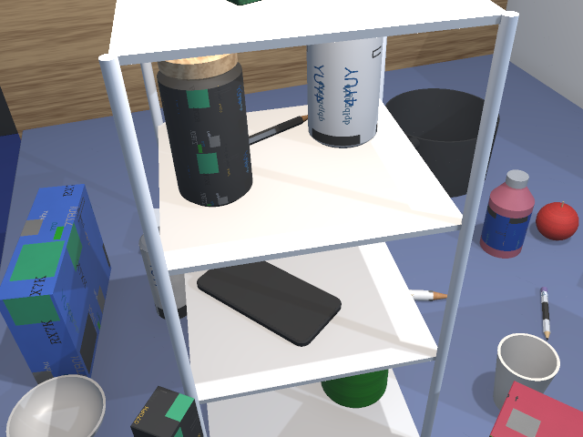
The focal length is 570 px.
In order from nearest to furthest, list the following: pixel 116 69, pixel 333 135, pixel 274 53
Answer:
1. pixel 116 69
2. pixel 333 135
3. pixel 274 53

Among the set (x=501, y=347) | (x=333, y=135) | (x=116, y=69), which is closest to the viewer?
(x=116, y=69)

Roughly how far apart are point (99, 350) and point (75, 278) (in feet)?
0.387

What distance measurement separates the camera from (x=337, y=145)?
521 millimetres

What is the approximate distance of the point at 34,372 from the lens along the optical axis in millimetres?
696

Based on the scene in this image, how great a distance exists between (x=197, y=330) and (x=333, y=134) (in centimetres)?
23.6

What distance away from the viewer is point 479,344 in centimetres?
74.6

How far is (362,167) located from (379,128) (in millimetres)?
72

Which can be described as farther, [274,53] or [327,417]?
[274,53]

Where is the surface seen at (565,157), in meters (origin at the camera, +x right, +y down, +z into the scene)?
(0.523, -0.116, 1.086)

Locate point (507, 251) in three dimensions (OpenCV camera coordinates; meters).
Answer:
(0.329, 0.051, 0.864)

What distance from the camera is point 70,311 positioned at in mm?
674

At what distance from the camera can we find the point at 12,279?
0.640 meters

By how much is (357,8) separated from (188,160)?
167mm

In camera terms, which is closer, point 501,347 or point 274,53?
point 501,347

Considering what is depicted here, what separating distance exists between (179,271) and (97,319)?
0.428m

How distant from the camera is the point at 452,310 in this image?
48.8 centimetres

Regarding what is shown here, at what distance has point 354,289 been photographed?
0.605m

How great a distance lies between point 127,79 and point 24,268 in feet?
2.294

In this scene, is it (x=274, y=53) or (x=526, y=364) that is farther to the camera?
(x=274, y=53)

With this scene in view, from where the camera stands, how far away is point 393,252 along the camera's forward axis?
2.928 feet

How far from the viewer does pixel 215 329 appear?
0.568 metres

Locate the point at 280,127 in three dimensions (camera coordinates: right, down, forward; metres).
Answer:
(-0.011, -0.088, 0.548)
